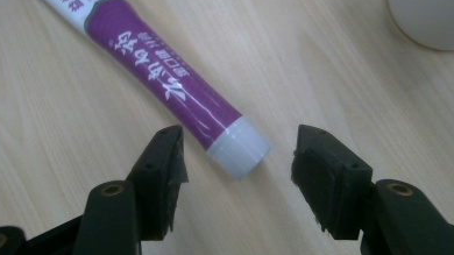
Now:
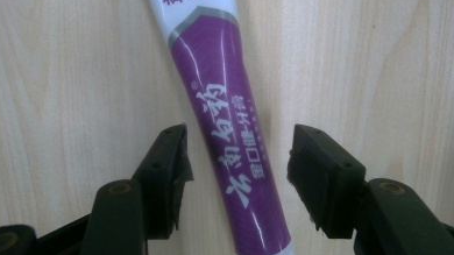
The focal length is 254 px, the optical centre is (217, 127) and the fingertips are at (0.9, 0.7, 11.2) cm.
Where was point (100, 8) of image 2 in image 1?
[41, 48]
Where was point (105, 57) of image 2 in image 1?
[56, 78]
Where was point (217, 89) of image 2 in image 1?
[125, 35]
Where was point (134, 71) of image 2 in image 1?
[80, 76]
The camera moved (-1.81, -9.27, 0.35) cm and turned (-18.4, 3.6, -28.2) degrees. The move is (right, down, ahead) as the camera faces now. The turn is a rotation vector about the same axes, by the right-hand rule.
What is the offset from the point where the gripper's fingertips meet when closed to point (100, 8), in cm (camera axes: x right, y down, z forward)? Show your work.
Match in image 1: (41, 48)
Lens distortion: small
With the camera's turn undone = (41, 48) rotated by (18.4, -3.6, 28.2) degrees = (69, -169)
Disparity in y = -169 - 8 = -177 px
Pixels from centre = -169 - 127 = -296 px
Depth = (focal length * move down - pixels from centre * move ahead) / disparity = (254 * (-9.27) - (-296) * 0.35) / (-177) = (-2354.58 - (-103.6)) / (-177) = -2250.98 / (-177) = 12.7 cm
Right of the camera = (x - centre x) * depth / focal length = (100 - 217) * 12.7 / 254 = -5.8 cm
Down from the camera = (y - centre y) * depth / focal length = (8 - 127) * 12.7 / 254 = -6.0 cm
From the fingertips = (right, down, depth) - fingertips = (-5.8, -6.0, 12.7) - (0.9, 0.7, 11.2) = (-6.7, -6.7, 1.5) cm
If I closed now, would that point be between the fingertips? no
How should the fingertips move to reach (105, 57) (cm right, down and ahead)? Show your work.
Match in image 1: (56, 78)
Lens distortion: small
With the camera's turn undone = (56, 78) rotated by (18.4, -3.6, 28.2) degrees = (76, -114)
Disparity in y = -114 - 57 = -171 px
Pixels from centre = -114 - 127 = -241 px
Depth = (focal length * move down - pixels from centre * move ahead) / disparity = (254 * (-9.27) - (-241) * 0.35) / (-171) = (-2354.58 - (-84.35)) / (-171) = -2270.23 / (-171) = 13.3 cm
Right of the camera = (x - centre x) * depth / focal length = (105 - 217) * 13.3 / 254 = -5.9 cm
Down from the camera = (y - centre y) * depth / focal length = (57 - 127) * 13.3 / 254 = -3.7 cm
From the fingertips = (right, down, depth) - fingertips = (-5.9, -3.7, 13.3) - (0.9, 0.7, 11.2) = (-6.8, -4.4, 2.1) cm
If I closed now, would that point be between the fingertips? no
